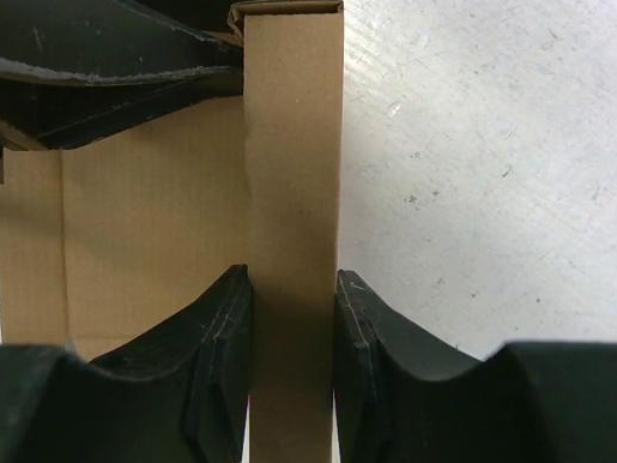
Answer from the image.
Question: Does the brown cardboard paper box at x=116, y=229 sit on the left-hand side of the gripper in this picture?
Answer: yes

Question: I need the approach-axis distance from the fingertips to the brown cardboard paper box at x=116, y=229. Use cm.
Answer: 3.6

